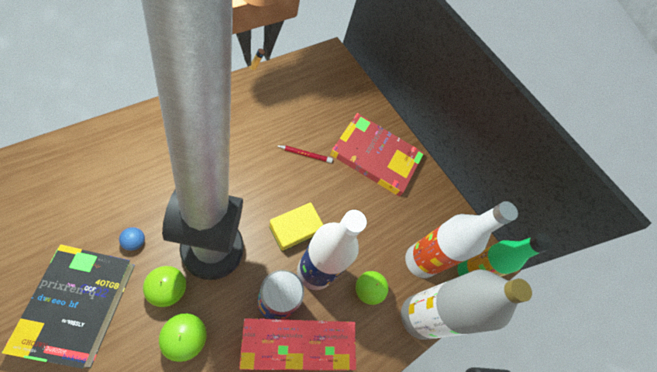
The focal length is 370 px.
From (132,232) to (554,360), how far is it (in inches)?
71.04

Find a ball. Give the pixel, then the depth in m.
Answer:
[132,239], 0.671 m

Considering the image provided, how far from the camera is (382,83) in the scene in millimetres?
1044

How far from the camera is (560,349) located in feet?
5.48

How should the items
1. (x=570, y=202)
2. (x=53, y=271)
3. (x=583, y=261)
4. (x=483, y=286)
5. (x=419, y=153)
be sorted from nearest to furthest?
1. (x=483, y=286)
2. (x=53, y=271)
3. (x=570, y=202)
4. (x=419, y=153)
5. (x=583, y=261)

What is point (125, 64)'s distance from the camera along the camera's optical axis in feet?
6.03

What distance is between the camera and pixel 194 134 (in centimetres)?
37.1

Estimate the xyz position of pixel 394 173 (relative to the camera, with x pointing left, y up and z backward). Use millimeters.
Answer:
(-155, 30, -869)

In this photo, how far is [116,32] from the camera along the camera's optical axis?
190.6 cm

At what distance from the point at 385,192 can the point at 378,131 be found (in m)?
0.16

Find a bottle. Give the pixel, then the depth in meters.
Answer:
(464, 305), 0.541 meters

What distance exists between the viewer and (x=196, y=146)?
38.5 cm

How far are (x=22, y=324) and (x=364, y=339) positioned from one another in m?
0.57

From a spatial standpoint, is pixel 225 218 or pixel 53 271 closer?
pixel 225 218

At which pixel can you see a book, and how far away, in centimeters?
(377, 154), 88.1 centimeters

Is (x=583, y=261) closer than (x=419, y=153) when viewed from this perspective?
No

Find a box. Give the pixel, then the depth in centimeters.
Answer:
(297, 345), 48.4 centimeters

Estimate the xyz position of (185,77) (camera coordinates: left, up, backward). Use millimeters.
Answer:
(121, 91, -313)

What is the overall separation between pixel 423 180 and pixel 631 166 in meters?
2.12

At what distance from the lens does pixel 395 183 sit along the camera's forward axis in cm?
85.7

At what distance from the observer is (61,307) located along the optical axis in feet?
2.00
